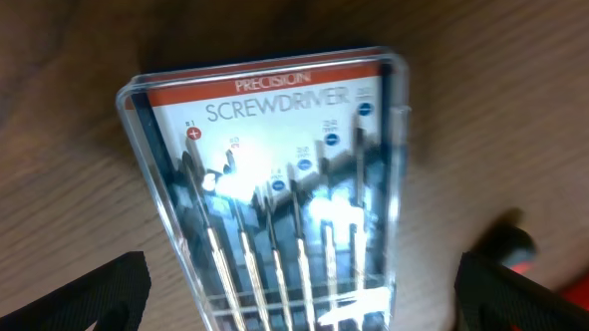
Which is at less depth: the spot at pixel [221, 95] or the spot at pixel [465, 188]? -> spot at pixel [221, 95]
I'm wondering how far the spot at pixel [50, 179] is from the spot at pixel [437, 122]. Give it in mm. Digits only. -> 127
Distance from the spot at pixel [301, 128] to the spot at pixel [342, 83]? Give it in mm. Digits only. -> 18
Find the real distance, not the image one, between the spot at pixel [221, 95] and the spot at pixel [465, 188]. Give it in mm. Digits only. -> 93
